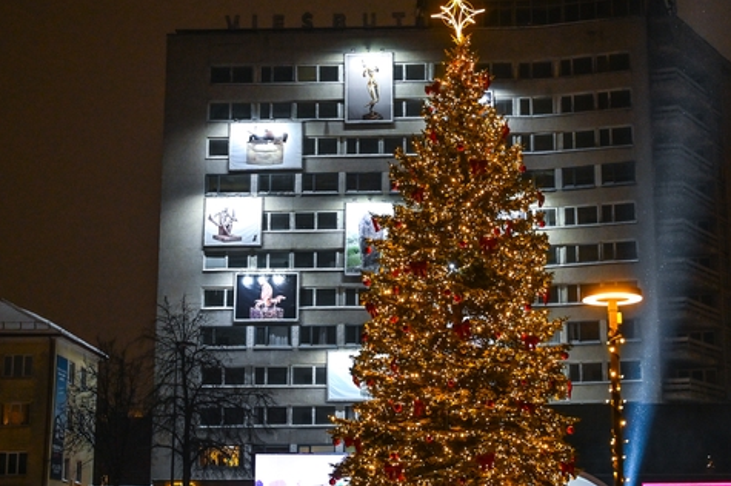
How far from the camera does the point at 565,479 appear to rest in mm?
29666

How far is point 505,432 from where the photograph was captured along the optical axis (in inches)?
1141

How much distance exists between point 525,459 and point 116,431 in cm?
5138

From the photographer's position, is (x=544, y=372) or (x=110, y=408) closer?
(x=544, y=372)

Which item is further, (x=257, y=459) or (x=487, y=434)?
(x=257, y=459)

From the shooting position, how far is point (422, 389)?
95.8 ft

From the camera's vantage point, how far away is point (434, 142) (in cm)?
3077

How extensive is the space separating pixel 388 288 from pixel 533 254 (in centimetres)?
323

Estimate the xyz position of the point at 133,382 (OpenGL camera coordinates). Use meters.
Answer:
(-12.76, -7.65, -76.63)

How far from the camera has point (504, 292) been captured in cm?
2954

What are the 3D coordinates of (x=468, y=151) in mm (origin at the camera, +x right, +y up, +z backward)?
(2271, 2017, -30305)

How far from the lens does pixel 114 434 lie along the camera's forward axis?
78.1 metres

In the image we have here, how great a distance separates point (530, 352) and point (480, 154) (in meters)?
4.50

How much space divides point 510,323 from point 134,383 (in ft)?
171

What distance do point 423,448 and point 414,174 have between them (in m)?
5.99

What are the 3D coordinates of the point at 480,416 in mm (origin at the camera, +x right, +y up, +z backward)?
(2432, -3647, -29061)

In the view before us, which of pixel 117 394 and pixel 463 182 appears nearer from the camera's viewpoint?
pixel 463 182

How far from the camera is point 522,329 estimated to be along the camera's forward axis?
29.4 metres

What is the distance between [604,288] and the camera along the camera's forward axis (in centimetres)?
1935

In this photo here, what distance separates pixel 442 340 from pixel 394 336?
40.7 inches

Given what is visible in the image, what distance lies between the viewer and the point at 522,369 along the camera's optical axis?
2921 centimetres
